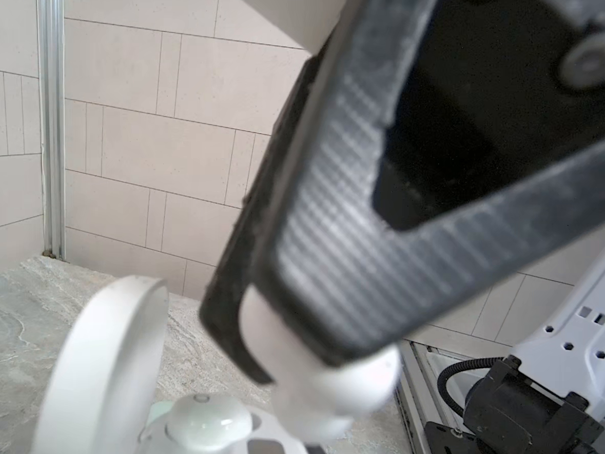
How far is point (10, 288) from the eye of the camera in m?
0.495

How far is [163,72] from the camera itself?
0.608 meters

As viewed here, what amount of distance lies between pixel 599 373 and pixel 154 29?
712 mm

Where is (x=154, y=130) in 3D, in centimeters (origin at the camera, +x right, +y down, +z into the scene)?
(-28.7, -17.4, 63.2)

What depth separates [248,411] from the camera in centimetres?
8.2

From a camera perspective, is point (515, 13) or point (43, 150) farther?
point (43, 150)

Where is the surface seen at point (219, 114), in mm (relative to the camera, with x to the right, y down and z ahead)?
(-154, -190, 623)

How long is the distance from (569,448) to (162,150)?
0.657m

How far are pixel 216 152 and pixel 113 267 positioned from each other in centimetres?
34.3

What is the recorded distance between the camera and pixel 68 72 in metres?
0.608

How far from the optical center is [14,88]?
0.534 metres

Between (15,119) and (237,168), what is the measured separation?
1.371 feet

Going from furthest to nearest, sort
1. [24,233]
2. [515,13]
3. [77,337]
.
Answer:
1. [24,233]
2. [515,13]
3. [77,337]

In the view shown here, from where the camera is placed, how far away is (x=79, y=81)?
0.610m

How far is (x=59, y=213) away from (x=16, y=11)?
0.354 m

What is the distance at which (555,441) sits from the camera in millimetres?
333

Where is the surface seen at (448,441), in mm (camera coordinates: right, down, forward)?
(173, 246, 456)

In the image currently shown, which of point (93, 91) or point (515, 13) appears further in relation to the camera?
point (93, 91)

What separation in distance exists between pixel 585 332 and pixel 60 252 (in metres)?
0.851

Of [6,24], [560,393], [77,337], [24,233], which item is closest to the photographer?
[77,337]

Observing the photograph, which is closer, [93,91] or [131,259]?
[93,91]

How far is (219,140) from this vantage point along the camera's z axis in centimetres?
63.5

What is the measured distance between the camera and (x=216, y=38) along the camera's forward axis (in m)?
0.596
